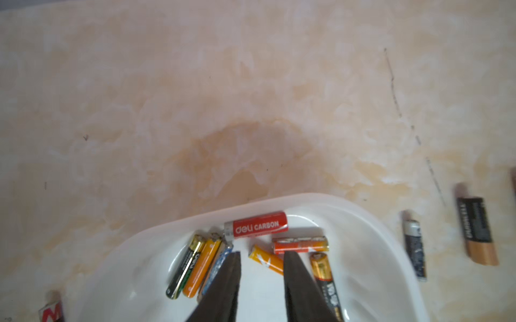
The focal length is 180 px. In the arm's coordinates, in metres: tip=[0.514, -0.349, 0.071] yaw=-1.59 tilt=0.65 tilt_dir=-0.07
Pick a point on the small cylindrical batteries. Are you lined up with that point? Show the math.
Small cylindrical batteries: at (257, 226)
Spot straight below the gripper: (258, 237)
Gap right in the picture ≈ -0.001 m
Gap up in the picture ≈ 0.010 m
Picture right, in the arm's axes = (cos(yaw), sin(yaw)) = (cos(-1.59), sin(-1.59)) = (-0.019, -1.000)
Picture up, in the arm's axes = (-sin(yaw), cos(yaw)) = (1.000, -0.019)
Move = gap right * picture right + gap up * picture up = -0.001 * (-0.019, -1.000) + 0.010 * (1.000, -0.019) = (0.010, 0.001) m
New position = tip + move = (0.514, -0.349) + (0.010, 0.001) = (0.524, -0.348) m
Length of the move = sqrt(0.010^2 + 0.001^2) = 0.010 m
Lined up (within 0.02 m)? 0.010 < 0.02, so yes
